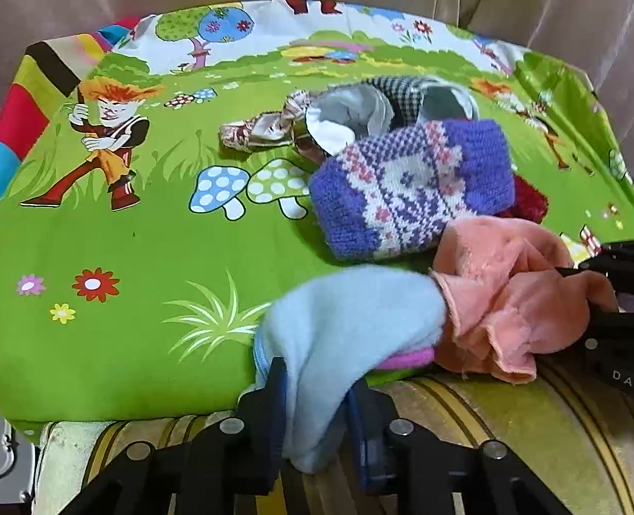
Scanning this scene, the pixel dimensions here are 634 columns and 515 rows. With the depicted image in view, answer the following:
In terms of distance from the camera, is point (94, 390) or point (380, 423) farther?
point (94, 390)

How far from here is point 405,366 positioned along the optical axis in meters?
0.125

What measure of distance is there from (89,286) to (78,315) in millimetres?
24

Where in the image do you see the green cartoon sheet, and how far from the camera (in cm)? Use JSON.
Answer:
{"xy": [116, 248], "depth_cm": 19.4}

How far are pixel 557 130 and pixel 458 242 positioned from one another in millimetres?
478

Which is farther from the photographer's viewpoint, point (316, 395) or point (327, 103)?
point (327, 103)

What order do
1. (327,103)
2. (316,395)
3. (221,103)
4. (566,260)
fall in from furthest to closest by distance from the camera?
1. (221,103)
2. (327,103)
3. (566,260)
4. (316,395)

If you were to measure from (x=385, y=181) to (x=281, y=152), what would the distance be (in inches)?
4.62

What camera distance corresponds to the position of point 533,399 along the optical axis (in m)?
0.113

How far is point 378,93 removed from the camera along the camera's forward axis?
0.184 m

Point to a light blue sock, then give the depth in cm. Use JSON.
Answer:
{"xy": [350, 319], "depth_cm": 12.1}

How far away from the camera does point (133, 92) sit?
1.108 ft

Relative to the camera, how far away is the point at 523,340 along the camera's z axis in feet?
0.374

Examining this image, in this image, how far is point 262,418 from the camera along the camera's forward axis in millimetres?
79

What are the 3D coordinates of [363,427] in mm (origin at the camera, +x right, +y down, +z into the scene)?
(13, 47, 77)

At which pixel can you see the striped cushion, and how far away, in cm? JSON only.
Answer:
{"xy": [497, 420], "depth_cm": 10.7}

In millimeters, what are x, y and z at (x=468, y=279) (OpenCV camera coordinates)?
(73, 9, 138)

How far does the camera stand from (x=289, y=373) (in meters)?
0.110

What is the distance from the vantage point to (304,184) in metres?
0.238

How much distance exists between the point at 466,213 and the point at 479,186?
0.020 metres

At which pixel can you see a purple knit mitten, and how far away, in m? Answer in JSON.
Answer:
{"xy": [411, 187], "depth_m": 0.179}

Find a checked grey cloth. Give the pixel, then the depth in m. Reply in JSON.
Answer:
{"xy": [395, 101], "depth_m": 0.178}
